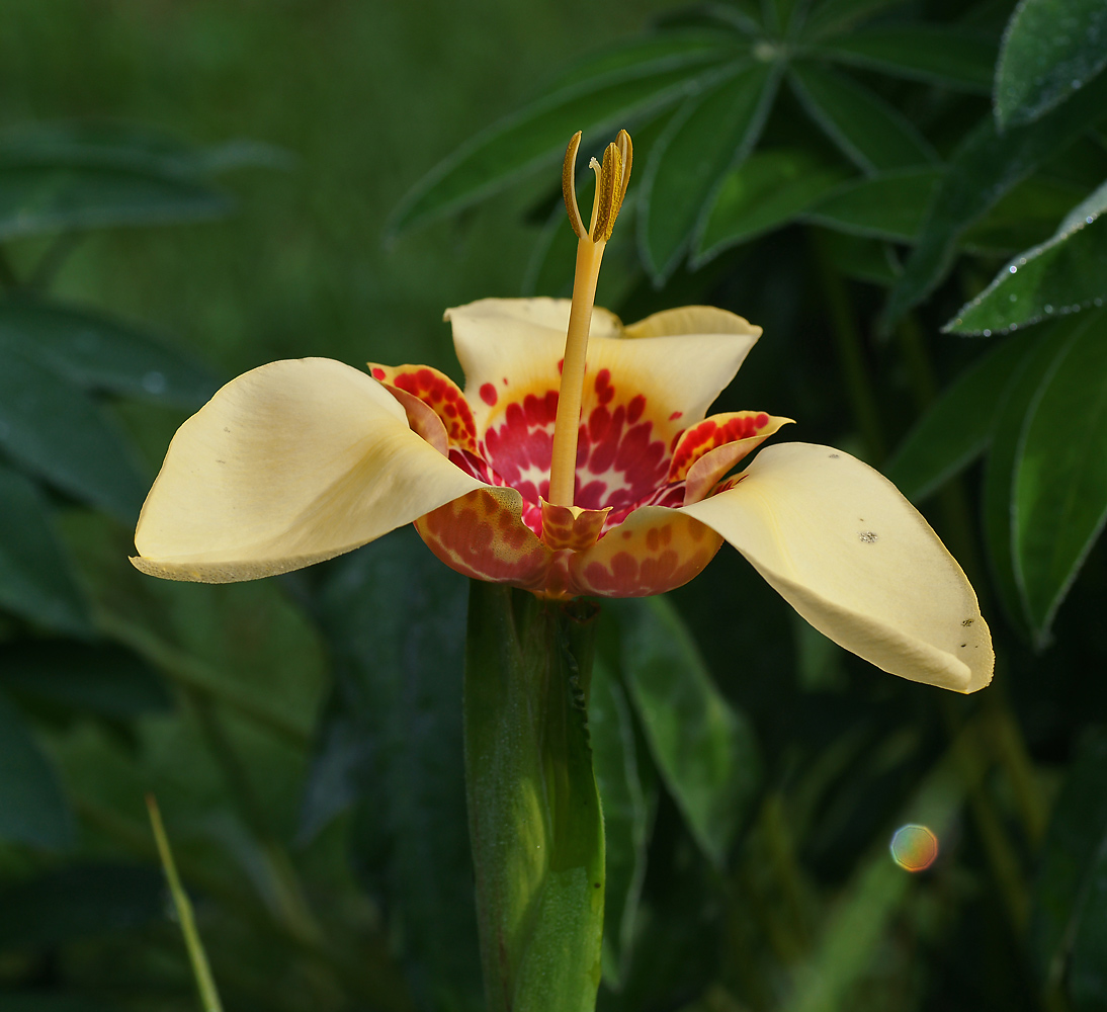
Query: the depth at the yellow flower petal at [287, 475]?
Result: 28.0 cm.
